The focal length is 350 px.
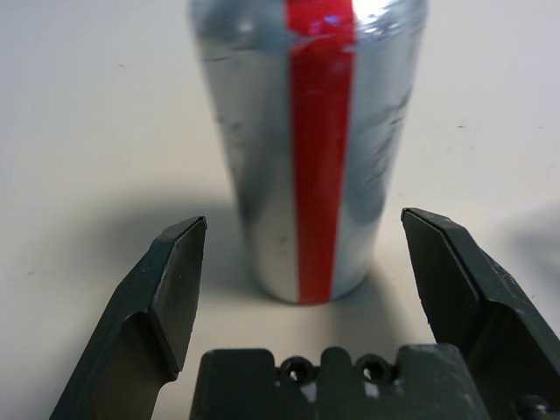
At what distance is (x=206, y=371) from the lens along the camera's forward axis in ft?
0.201

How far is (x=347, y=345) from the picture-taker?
127 millimetres

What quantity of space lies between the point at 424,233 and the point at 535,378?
0.048 m

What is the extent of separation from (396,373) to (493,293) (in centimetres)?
3.3

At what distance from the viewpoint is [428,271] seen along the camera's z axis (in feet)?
0.341

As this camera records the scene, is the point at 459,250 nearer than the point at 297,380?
No

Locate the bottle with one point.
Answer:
[306, 131]

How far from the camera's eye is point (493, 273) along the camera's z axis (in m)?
0.082

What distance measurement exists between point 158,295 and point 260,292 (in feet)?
0.222

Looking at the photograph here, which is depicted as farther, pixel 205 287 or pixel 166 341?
pixel 205 287

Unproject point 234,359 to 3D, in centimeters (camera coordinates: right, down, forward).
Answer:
(-0.9, 2.7, 6.3)

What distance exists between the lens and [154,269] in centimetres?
8.7

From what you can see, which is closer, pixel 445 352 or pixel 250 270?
pixel 445 352

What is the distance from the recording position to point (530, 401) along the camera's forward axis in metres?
0.060

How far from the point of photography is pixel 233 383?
0.193 feet

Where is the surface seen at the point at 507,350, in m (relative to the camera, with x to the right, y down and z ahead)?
(0.048, 0.029, 0.073)

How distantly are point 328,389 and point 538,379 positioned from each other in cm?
4.2

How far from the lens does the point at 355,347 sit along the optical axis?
126 mm
